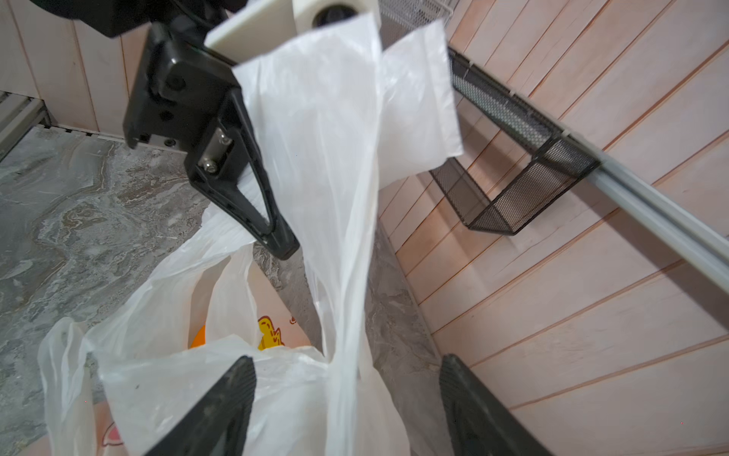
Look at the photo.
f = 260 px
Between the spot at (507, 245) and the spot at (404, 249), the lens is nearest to the spot at (507, 245).
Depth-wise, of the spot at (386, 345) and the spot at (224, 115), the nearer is the spot at (224, 115).
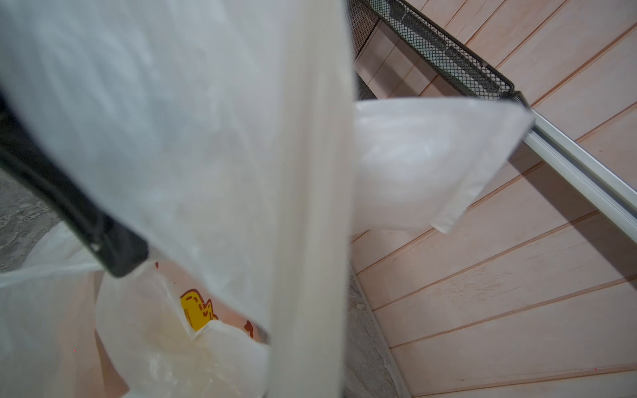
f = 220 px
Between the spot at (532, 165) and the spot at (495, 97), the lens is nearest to the spot at (495, 97).
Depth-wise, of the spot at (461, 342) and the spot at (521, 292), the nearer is the spot at (521, 292).
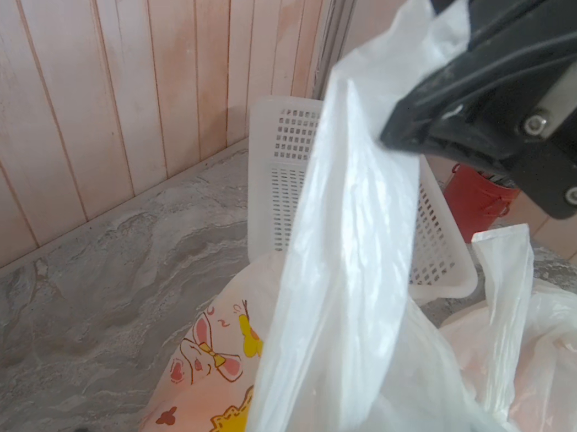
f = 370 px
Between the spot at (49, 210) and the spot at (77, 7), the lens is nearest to the spot at (77, 7).
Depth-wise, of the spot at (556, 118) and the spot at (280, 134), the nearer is the spot at (556, 118).
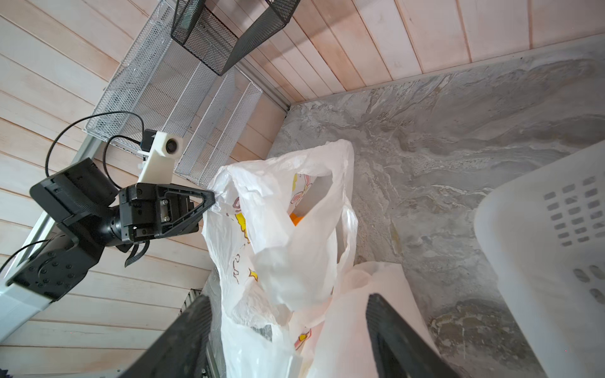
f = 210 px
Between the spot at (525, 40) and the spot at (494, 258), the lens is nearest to the spot at (494, 258).
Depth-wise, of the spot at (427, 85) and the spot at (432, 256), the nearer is the spot at (432, 256).
